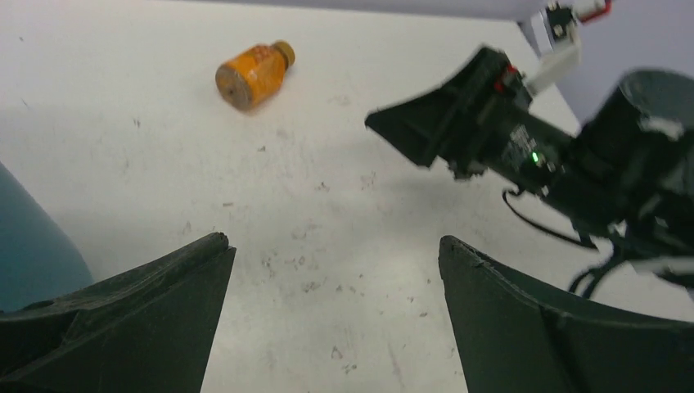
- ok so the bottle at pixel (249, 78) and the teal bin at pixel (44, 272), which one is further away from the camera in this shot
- the bottle
